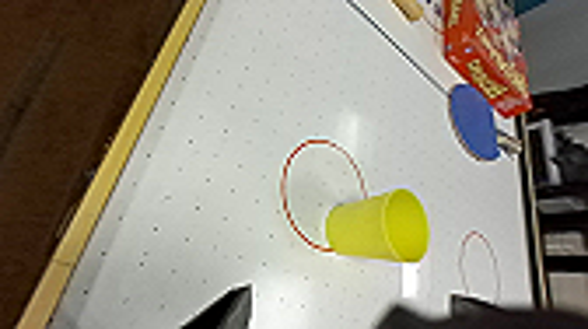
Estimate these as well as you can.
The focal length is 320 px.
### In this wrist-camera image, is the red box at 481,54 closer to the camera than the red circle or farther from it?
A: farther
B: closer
A

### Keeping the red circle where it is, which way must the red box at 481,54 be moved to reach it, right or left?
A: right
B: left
B

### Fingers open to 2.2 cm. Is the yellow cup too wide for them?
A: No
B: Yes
B

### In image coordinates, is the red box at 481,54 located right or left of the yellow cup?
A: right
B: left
A

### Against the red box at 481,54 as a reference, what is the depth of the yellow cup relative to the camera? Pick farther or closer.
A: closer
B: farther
A

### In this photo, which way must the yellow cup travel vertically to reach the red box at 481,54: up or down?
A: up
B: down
A

